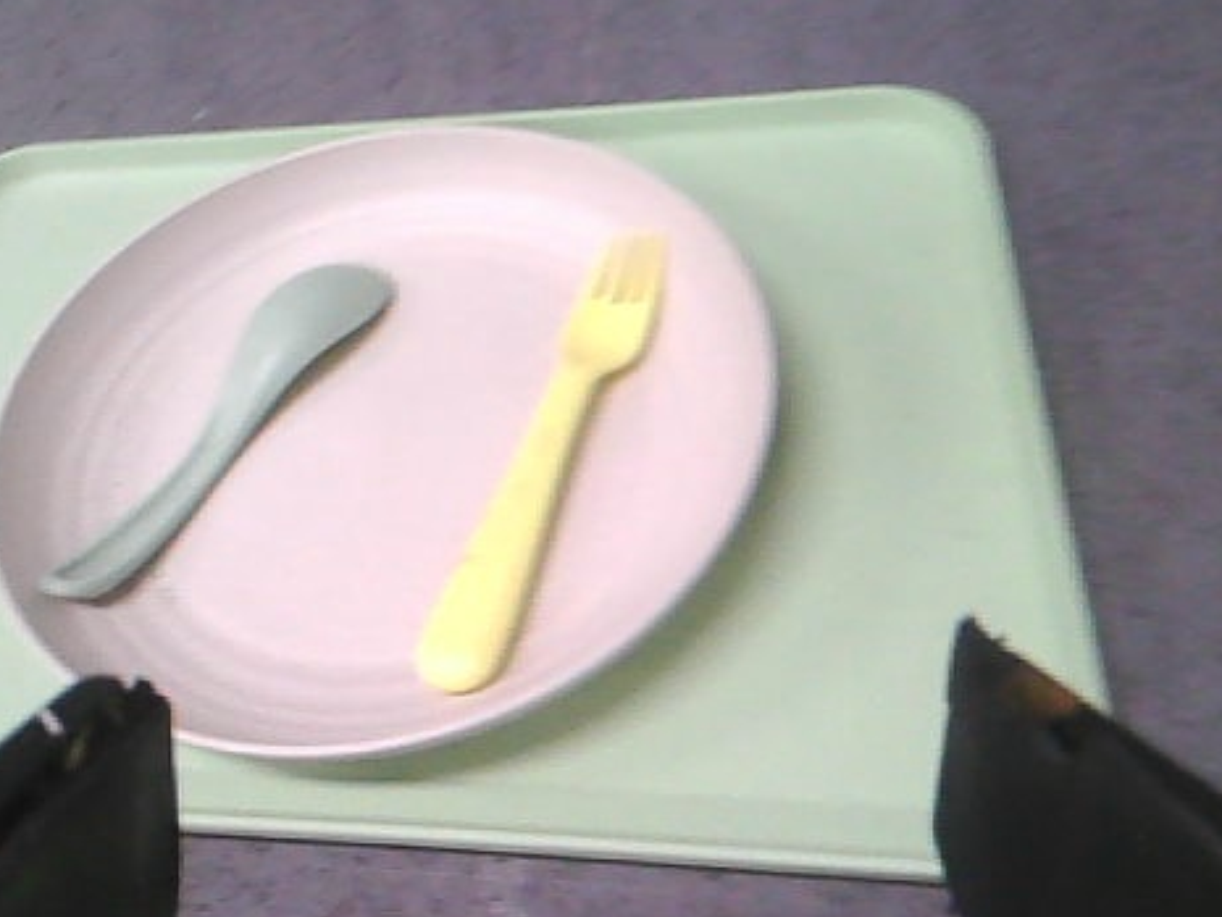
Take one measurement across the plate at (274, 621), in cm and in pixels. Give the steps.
Physical span: about 21.7 cm
Edge pixels: (33, 631), (737, 255)
Apparent span = sqrt((737 - 33)^2 + (631 - 255)^2) = 798 px
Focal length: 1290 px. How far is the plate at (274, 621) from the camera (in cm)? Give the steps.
Distance = focal length * physical span / apparent span = 1290 * 21.7 / 798 = 35.1 cm
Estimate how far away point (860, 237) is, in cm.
40.9
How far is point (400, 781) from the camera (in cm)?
31.7
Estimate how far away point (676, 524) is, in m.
0.34
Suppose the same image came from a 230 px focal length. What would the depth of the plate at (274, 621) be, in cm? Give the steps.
Distance = focal length * physical span / apparent span = 230 * 21.7 / 798 = 6.3 cm
